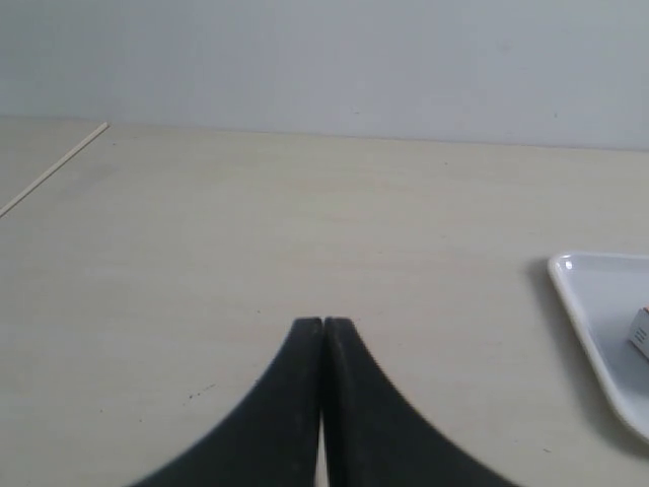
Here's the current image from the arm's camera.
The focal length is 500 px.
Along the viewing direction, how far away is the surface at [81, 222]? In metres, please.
0.500 metres
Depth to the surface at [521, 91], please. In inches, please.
24.2 inches
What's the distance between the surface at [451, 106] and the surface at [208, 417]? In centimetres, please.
48.1 centimetres
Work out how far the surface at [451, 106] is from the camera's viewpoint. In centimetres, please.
63.6 centimetres
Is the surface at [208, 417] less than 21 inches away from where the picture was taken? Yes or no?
yes
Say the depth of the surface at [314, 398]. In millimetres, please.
86 millimetres
